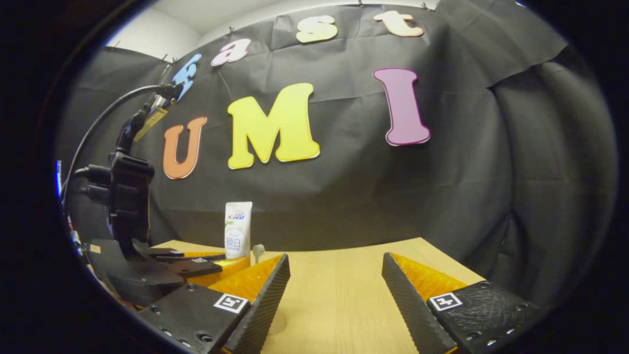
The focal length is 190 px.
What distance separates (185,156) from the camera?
28.06 inches

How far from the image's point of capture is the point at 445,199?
20.31 inches

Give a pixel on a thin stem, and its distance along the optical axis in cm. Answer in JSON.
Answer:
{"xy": [258, 250], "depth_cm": 25.5}

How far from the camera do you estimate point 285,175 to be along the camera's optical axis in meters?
0.625

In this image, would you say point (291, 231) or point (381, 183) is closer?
point (381, 183)

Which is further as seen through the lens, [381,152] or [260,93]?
[260,93]

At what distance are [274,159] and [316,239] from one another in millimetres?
347

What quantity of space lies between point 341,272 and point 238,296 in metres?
0.413

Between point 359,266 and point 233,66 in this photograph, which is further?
point 233,66

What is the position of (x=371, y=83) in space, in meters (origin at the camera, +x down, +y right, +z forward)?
(-0.357, 0.181, 0.540)

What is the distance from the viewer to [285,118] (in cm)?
62.2

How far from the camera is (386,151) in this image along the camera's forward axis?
53.6 cm

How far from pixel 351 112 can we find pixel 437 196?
426mm

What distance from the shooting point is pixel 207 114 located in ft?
2.317

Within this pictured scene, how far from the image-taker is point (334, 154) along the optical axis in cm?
58.1

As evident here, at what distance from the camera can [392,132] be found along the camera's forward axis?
1.695 ft

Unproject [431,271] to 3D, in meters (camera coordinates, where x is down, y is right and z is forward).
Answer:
(0.075, 0.078, 0.095)

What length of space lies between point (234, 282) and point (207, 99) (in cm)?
91.6
